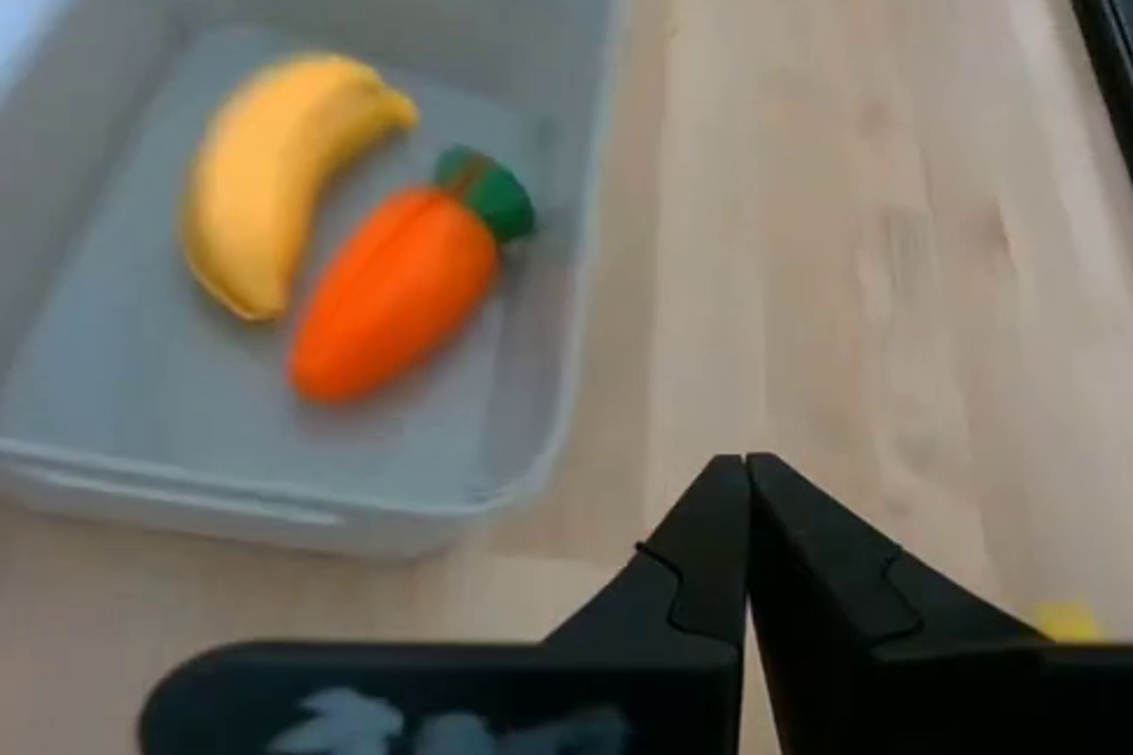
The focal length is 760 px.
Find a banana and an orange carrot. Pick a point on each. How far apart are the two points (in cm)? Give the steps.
Banana: pixel (304, 117), depth ≈ 22.5 cm
Orange carrot: pixel (413, 271), depth ≈ 21.0 cm
Offset in the image plane ≈ 6.1 cm
Depth offset = 22.5 − 21.0 = 1.5 cm
Distance = √(offset in the image plane² + depth offset²) = √(6.1² + 1.5²) = 6.3 cm
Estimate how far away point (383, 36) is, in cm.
26.2
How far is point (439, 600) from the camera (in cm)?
20.7
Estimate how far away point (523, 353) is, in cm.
23.7
